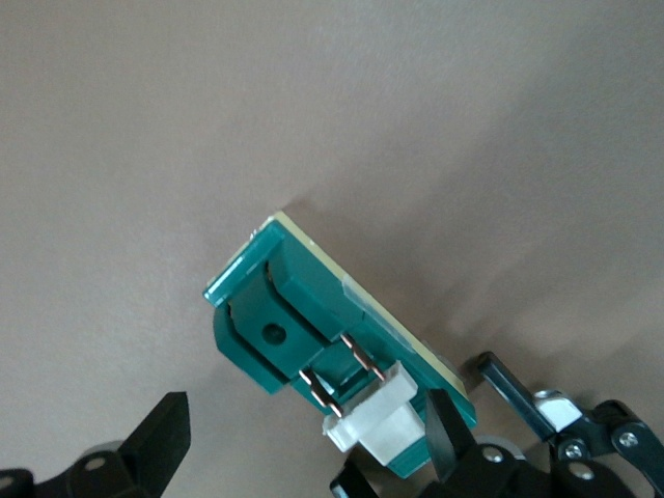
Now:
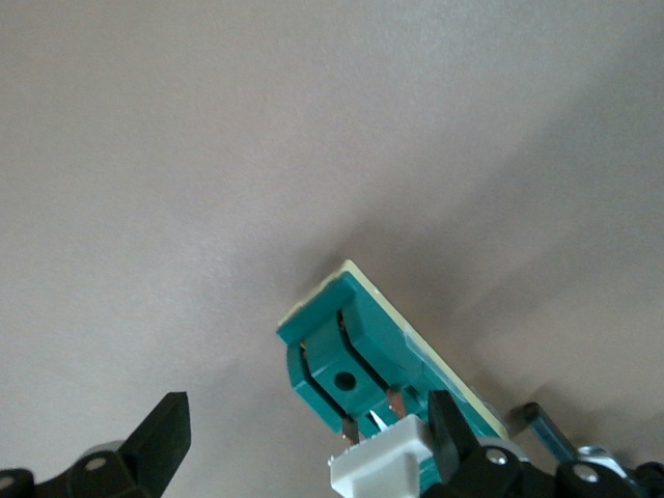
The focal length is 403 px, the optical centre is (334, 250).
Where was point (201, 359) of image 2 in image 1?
[134, 336]
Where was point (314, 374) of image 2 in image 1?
[241, 330]
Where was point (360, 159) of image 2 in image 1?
[283, 99]
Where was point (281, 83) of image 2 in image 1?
[190, 19]
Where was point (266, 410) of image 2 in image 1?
[209, 386]
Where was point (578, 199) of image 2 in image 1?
[516, 127]
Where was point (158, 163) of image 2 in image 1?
[62, 119]
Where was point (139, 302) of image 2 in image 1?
[59, 278]
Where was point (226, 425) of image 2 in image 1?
hidden
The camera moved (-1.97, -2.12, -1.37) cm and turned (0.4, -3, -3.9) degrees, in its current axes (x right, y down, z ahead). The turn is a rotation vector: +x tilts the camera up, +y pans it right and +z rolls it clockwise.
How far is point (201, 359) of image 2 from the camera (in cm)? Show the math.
In image 1: (134, 336)
Lens distortion: small
With the camera's turn undone = (134, 336) rotated by (-0.4, 3, 3.9) degrees = (154, 324)
Disparity in x = 154 - 201 = -47 px
Pixels from centre = 154 - 334 = -180 px
Depth = (focal length * move right - pixels from centre * move ahead) / disparity = (403 * (-1.97) - (-180) * (-1.37)) / (-47) = (-793.91 - 246.6) / (-47) = -1040.51 / (-47) = 22.1 cm
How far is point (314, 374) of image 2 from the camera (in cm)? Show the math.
In image 1: (241, 330)
Lens distortion: small
With the camera's turn undone = (241, 330) rotated by (-0.4, 3, 3.9) degrees = (258, 326)
Disparity in x = 258 - 314 = -56 px
Pixels from centre = 258 - 334 = -76 px
Depth = (focal length * move right - pixels from centre * move ahead) / disparity = (403 * (-1.97) - (-76) * (-1.37)) / (-56) = (-793.91 - 104.12) / (-56) = -898.03 / (-56) = 16.0 cm
